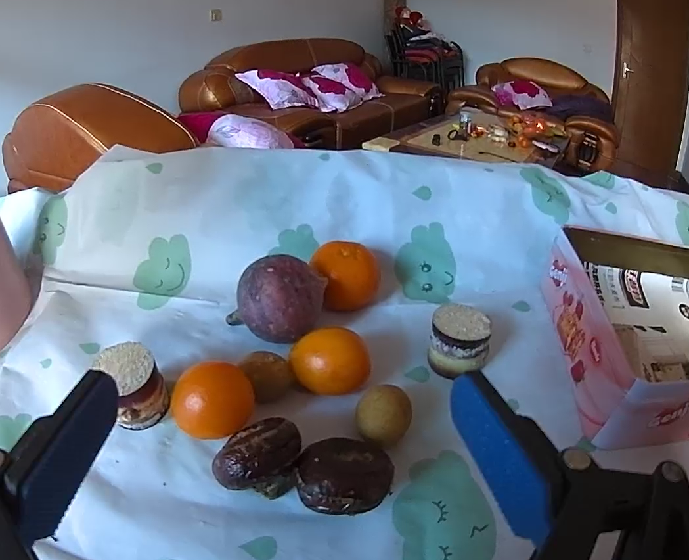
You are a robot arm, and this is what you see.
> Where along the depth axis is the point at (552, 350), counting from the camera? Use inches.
9.0 in.
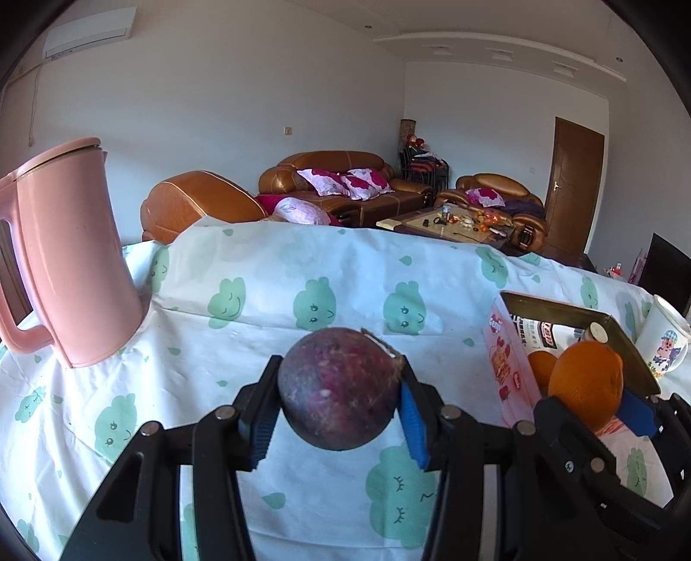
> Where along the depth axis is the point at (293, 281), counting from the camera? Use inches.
10.9 in.
